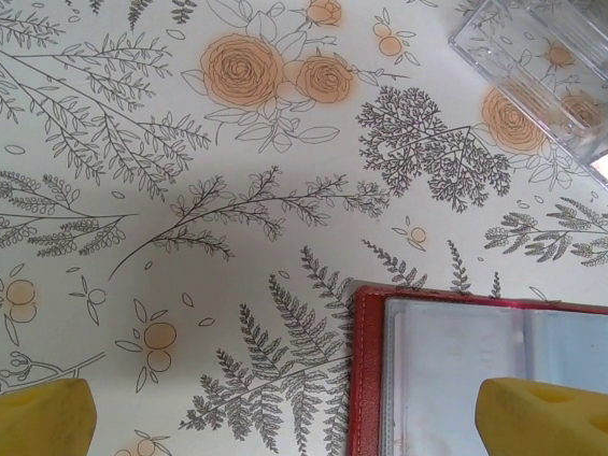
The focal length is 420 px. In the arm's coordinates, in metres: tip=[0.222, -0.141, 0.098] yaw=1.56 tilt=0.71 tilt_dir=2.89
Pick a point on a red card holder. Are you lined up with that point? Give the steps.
Red card holder: at (369, 299)
Going straight down, the gripper lands at: (259, 369)
Error right in the image ≈ 0.049 m
Error up in the image ≈ 0.030 m
Image right, in the arm's axes = (cos(yaw), sin(yaw)) = (cos(1.56), sin(1.56)) = (0.011, 1.000)
Image up, in the arm's axes = (-sin(yaw), cos(yaw)) = (-1.000, 0.011)
Move = error right · image right + error up · image up = 0.049 · (0.011, 1.000) + 0.030 · (-1.000, 0.011) = (-0.029, 0.049) m
Goal = tip + move = (0.222, -0.141) + (-0.029, 0.049) = (0.193, -0.092) m
Distance to move = √((-0.029)² + 0.049²) = 0.057 m
Lined up (within 0.02 m)? 0.057 ≥ 0.02, so no
